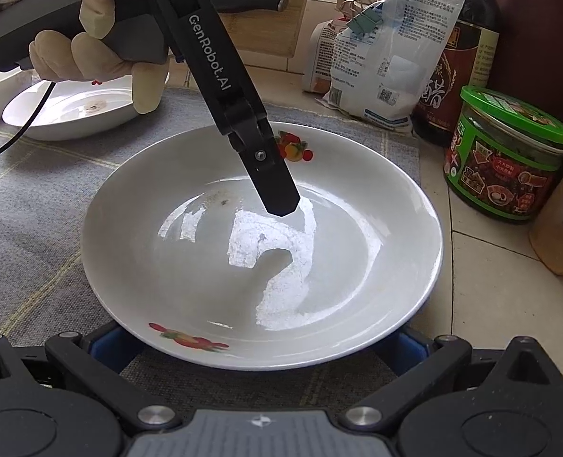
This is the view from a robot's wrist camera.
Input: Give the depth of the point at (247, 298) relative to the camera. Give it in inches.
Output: 6.0 inches.
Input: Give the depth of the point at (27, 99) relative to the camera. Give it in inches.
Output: 11.8 inches.
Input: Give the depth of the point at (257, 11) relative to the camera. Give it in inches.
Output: 12.7 inches.
